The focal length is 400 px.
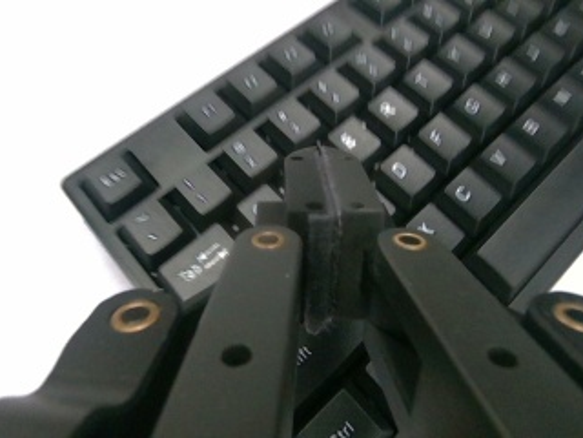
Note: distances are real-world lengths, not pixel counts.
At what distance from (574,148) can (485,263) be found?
56 millimetres

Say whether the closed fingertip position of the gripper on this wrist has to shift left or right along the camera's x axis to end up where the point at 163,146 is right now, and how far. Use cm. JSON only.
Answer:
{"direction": "left", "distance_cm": 4.7}

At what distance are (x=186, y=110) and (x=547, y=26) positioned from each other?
0.140 metres

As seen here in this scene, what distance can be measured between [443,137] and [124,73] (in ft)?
0.431

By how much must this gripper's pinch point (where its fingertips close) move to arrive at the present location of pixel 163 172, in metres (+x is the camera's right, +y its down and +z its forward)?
(-0.045, -0.010, 0.019)

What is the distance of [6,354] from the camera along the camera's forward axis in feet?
0.393

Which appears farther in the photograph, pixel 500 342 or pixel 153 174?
pixel 153 174

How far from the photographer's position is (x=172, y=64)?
170 mm

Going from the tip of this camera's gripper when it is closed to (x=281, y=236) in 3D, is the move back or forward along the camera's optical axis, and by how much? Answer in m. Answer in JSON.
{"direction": "back", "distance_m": 0.030}

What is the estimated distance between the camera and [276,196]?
0.121 m

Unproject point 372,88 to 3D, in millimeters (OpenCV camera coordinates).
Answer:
(28, -46, 139)

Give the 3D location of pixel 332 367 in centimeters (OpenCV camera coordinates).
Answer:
(1.1, 3.9, 10.2)

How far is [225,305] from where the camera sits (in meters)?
0.060

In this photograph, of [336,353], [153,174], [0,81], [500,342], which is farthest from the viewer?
[0,81]

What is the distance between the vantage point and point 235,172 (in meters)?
0.126

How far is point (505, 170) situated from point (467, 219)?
23 millimetres

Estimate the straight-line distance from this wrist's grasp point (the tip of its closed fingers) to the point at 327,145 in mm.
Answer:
31

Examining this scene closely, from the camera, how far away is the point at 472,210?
0.121 m

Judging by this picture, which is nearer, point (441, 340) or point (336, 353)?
point (441, 340)

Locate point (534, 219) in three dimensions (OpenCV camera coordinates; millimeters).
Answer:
(75, 0, 121)

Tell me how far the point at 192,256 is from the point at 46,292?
56 millimetres

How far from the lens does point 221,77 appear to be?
14.1cm

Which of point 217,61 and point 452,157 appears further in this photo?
point 217,61

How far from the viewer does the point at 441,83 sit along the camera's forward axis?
0.139 m

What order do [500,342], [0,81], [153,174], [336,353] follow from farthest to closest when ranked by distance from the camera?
[0,81], [153,174], [336,353], [500,342]

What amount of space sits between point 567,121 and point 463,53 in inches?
1.68

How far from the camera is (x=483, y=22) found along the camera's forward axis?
15.1 cm
